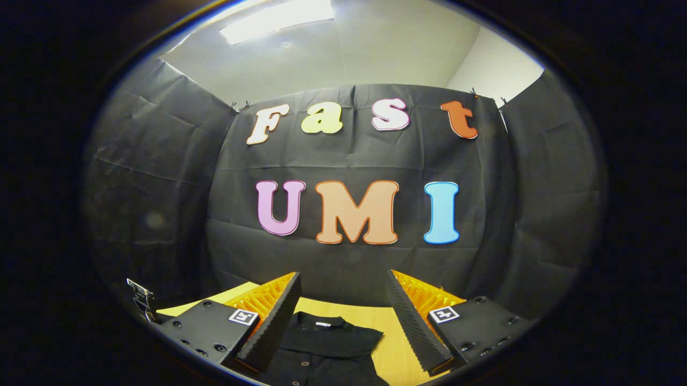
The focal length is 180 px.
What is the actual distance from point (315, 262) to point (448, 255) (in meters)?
0.56

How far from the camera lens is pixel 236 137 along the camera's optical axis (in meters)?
0.89

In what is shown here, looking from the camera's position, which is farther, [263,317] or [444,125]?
[444,125]

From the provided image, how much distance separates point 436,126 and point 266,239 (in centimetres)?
100.0

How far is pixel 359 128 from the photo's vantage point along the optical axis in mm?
726

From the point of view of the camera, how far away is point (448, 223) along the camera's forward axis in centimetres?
60.7

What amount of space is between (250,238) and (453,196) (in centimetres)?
95.8

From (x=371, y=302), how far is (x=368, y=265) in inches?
8.37

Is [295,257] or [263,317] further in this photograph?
[295,257]

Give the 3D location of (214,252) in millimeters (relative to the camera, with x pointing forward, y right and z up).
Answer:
(877, -769, -300)

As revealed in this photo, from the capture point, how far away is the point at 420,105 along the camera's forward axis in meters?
0.66

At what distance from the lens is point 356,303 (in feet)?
2.25

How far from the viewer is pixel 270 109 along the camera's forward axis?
0.85m

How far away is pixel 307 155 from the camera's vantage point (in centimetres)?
76.5

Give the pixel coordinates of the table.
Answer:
(389, 357)

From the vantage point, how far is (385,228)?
0.66m

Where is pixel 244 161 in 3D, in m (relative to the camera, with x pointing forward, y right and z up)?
(0.858, -0.519, 0.307)
